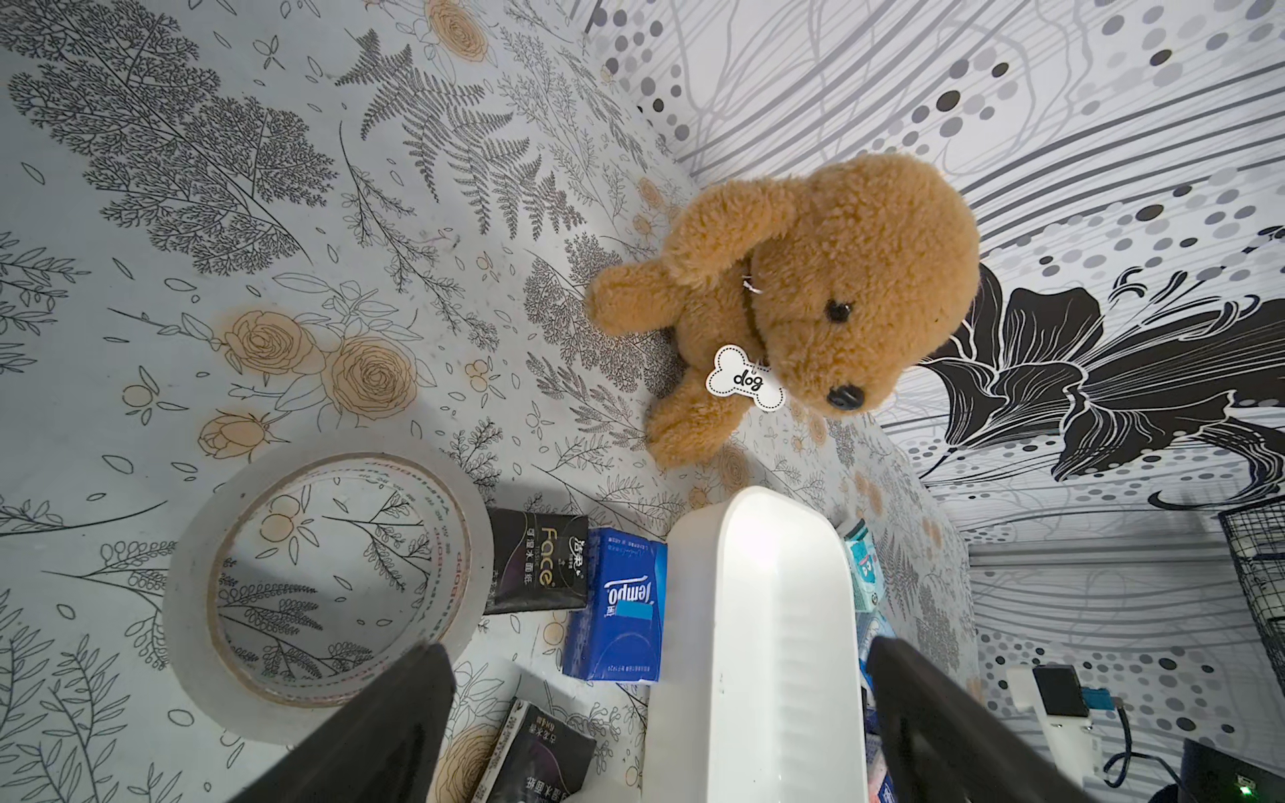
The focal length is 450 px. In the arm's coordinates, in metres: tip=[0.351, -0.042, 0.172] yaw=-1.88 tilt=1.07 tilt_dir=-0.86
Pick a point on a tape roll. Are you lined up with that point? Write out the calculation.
Tape roll: at (332, 559)
Spot straight below the gripper: (439, 630)
Error right in the image ≈ -0.033 m
Error up in the image ≈ 0.025 m
Image right, in the arm's axes = (cos(yaw), sin(yaw)) = (cos(-1.88), sin(-1.88)) = (-0.304, -0.953)
Image up, in the arm's axes = (-sin(yaw), cos(yaw)) = (0.953, -0.304)
Move = error right × image right + error up × image up = -0.033 × (-0.304, -0.953) + 0.025 × (0.953, -0.304) = (0.034, 0.024) m
New position = tip + move = (0.351, -0.042) + (0.034, 0.024) = (0.385, -0.018) m
Distance to move = √(0.034² + 0.024²) = 0.042 m
Lined up (within 0.02 m)? 0.042 ≥ 0.02, so no
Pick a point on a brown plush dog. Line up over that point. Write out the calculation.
Brown plush dog: at (850, 246)
Spot straight below the gripper: (439, 630)
Error right in the image ≈ 0.115 m
Error up in the image ≈ 0.155 m
Image right, in the arm's axes = (cos(yaw), sin(yaw)) = (cos(-1.88), sin(-1.88)) = (-0.304, -0.953)
Image up, in the arm's axes = (-sin(yaw), cos(yaw)) = (0.953, -0.304)
Move = error right × image right + error up × image up = 0.115 × (-0.304, -0.953) + 0.155 × (0.953, -0.304) = (0.113, -0.157) m
New position = tip + move = (0.351, -0.042) + (0.113, -0.157) = (0.464, -0.199) m
Distance to move = √(0.113² + (-0.157)²) = 0.193 m
Lined up before the move (within 0.02 m)? 0.193 ≥ 0.02, so no
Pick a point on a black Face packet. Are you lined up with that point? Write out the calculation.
Black Face packet: at (537, 578)
Spot straight below the gripper: (439, 630)
Error right in the image ≈ 0.052 m
Error up in the image ≈ 0.019 m
Image right, in the arm's axes = (cos(yaw), sin(yaw)) = (cos(-1.88), sin(-1.88)) = (-0.304, -0.953)
Image up, in the arm's axes = (-sin(yaw), cos(yaw)) = (0.953, -0.304)
Move = error right × image right + error up × image up = 0.052 × (-0.304, -0.953) + 0.019 × (0.953, -0.304) = (0.002, -0.055) m
New position = tip + move = (0.351, -0.042) + (0.002, -0.055) = (0.353, -0.097) m
Distance to move = √(0.002² + (-0.055)²) = 0.055 m
Lined up (within 0.02 m)? 0.055 ≥ 0.02, so no
